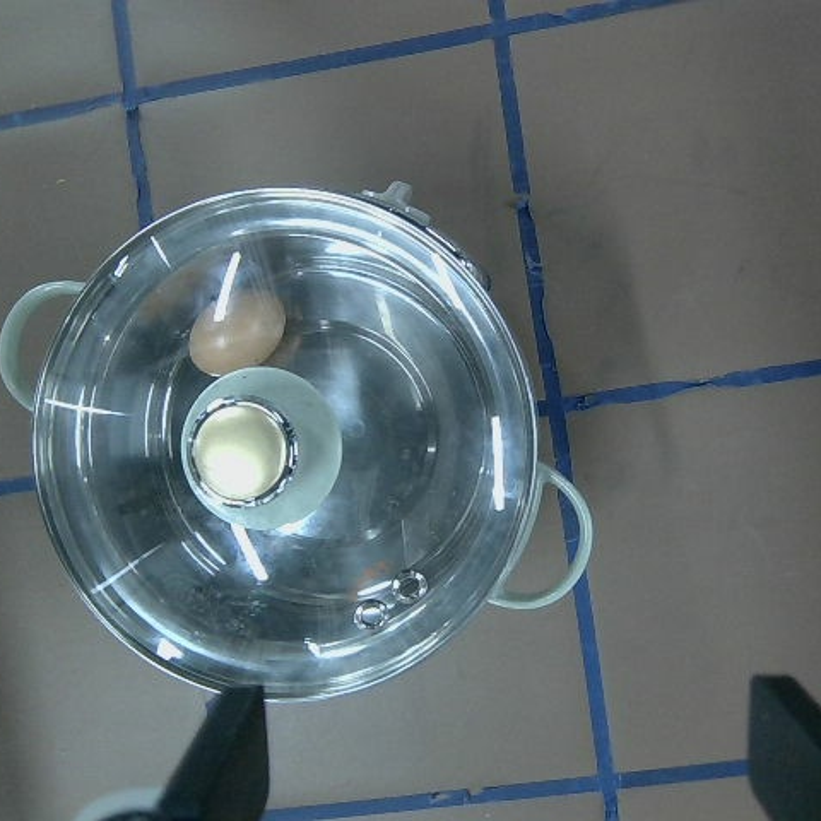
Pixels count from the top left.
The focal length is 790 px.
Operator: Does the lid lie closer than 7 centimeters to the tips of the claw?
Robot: no
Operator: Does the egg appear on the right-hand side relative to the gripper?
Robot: no
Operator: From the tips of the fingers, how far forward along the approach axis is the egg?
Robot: 27.8 centimeters
